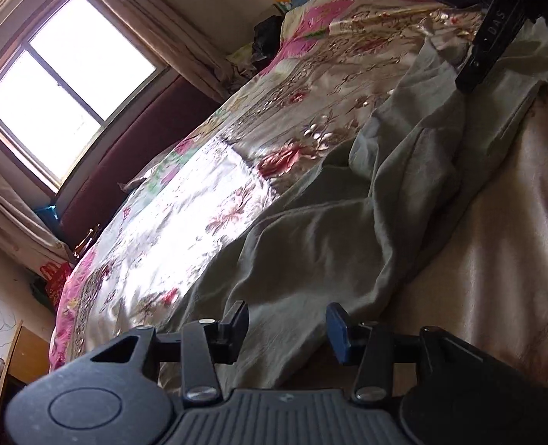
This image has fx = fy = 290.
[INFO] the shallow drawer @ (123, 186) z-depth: not in this picture
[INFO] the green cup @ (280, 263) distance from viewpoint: green cup not found
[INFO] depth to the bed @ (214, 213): 51.3 cm
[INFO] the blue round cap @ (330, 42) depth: not found
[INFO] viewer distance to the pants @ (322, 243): 21.9 cm
